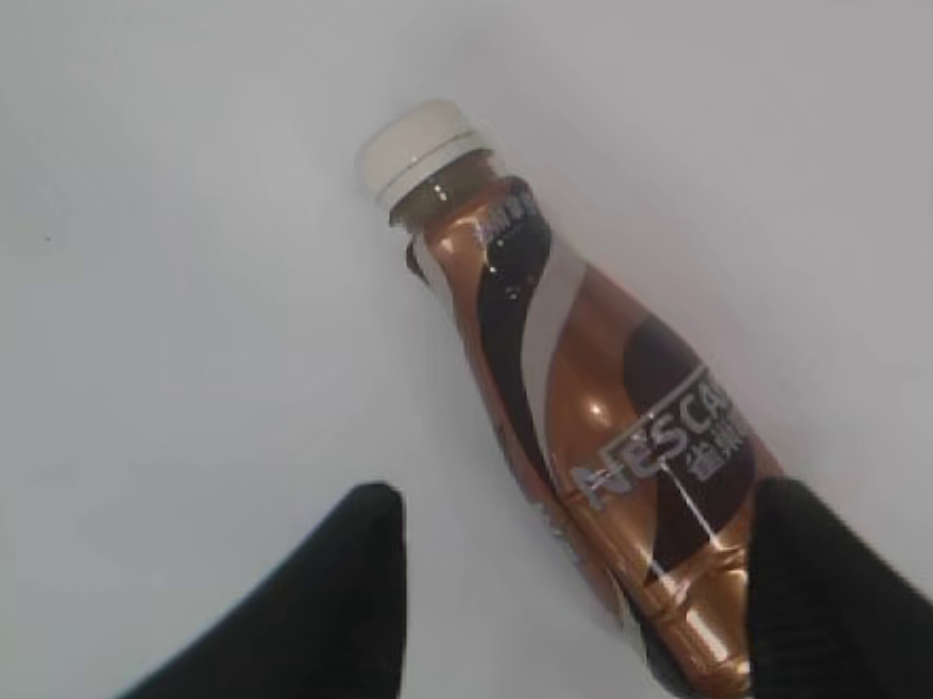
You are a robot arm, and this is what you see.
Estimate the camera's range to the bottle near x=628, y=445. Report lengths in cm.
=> 24
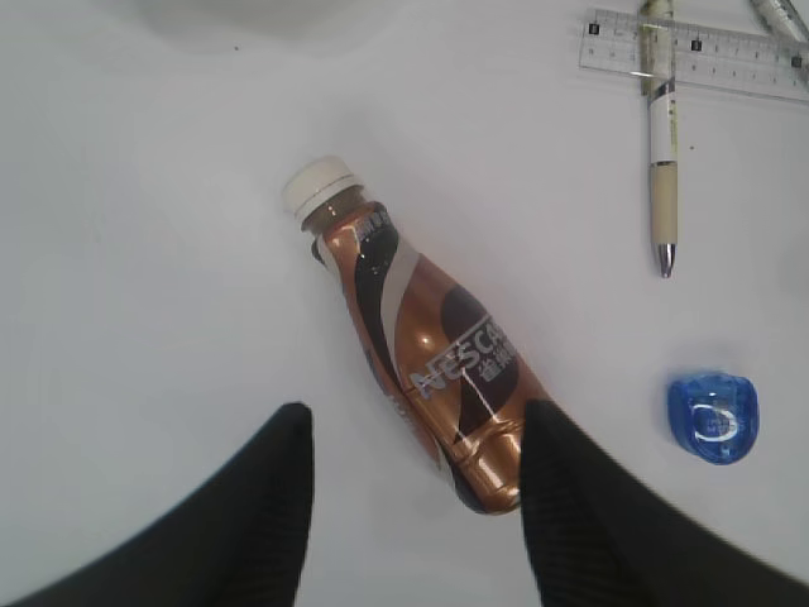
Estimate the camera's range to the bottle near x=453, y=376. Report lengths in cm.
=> 25
